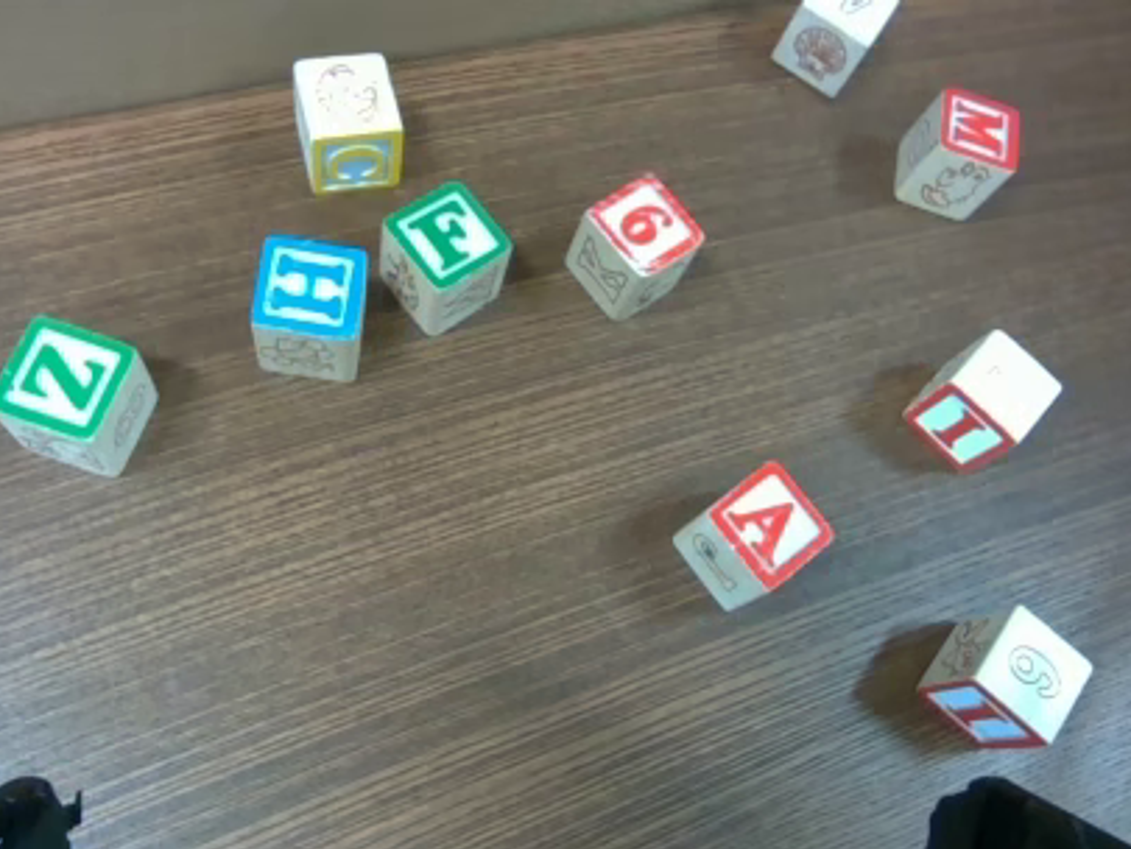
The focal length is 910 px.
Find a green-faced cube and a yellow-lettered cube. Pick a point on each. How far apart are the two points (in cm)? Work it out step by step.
Green-faced cube: pixel (445, 247), depth ≈ 27.6 cm
Yellow-lettered cube: pixel (344, 107), depth ≈ 28.7 cm
Offset across the image ≈ 5.8 cm
Depth offset = 28.7 − 27.6 = 1.1 cm
Distance = √(offset across the image² + depth offset²) = √(5.8² + 1.1²) = 5.9 cm
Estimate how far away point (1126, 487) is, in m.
0.33
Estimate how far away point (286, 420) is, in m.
0.28
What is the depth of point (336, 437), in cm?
28.3
